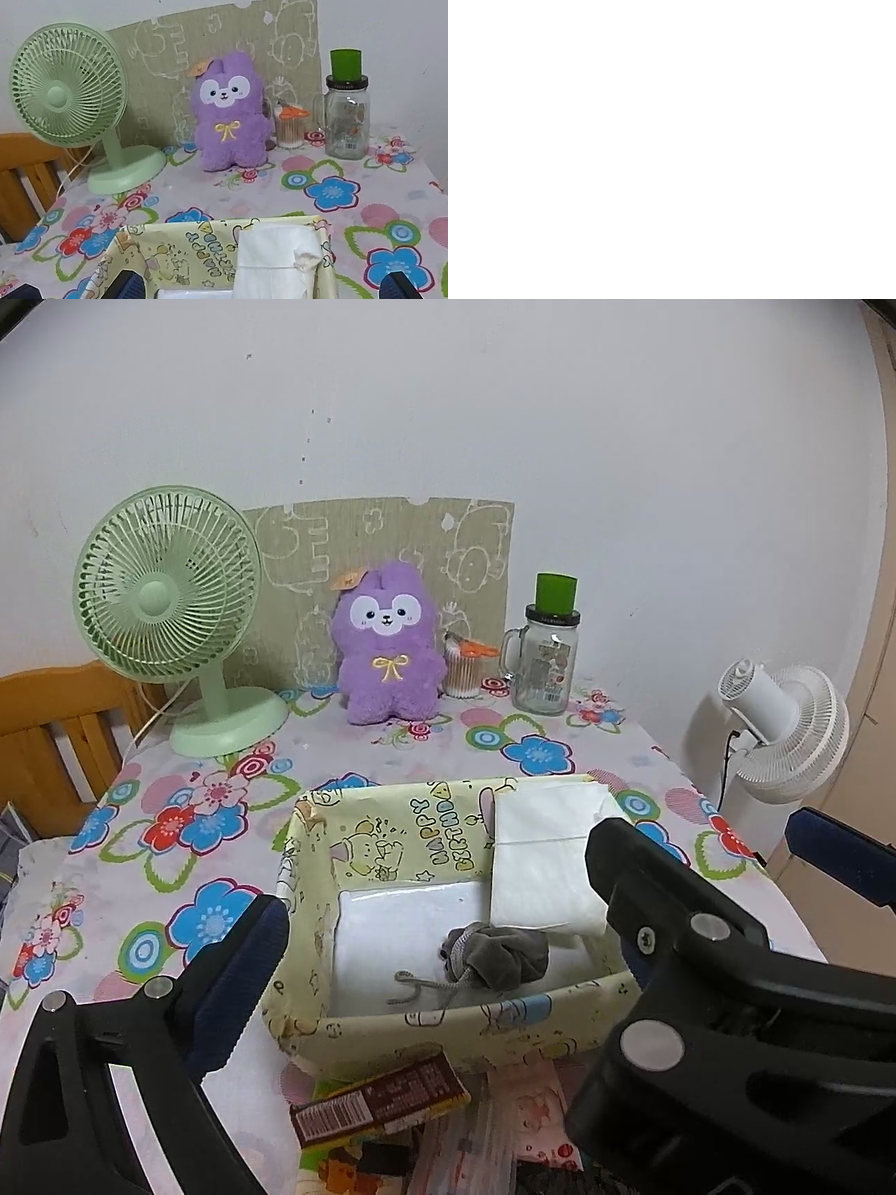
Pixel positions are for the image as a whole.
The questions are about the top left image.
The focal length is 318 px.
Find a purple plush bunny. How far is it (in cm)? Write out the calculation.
Location: (232, 111)
Edge pixels: (195, 114), (263, 108)
Apparent size = √((263 - 195)² + (114 - 108)²) = 68 px
True size ≈ 12.6 cm
Distance = focal length × true size / apparent size = 318 × 12.6 / 68 = 58.9 cm
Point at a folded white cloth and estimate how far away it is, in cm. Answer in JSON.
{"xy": [277, 281], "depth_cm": 23.0}
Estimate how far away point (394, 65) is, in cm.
59.6
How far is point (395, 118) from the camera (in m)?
0.658
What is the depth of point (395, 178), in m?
0.486
